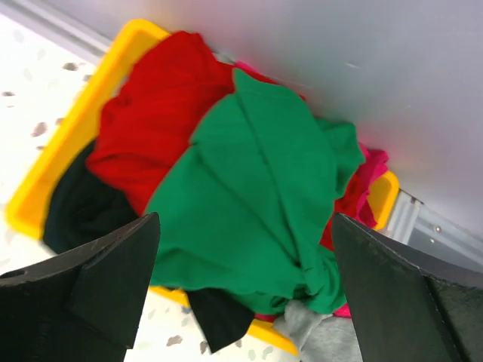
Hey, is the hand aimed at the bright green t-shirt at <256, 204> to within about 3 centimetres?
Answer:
No
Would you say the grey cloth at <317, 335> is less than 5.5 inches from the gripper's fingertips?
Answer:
No
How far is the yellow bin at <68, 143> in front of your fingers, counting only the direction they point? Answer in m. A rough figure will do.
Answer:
It's 0.13 metres.
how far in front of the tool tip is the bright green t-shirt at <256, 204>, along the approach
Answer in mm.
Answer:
Still 44 millimetres.
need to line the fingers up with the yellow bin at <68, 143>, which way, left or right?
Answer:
For the yellow bin at <68, 143>, it's left.
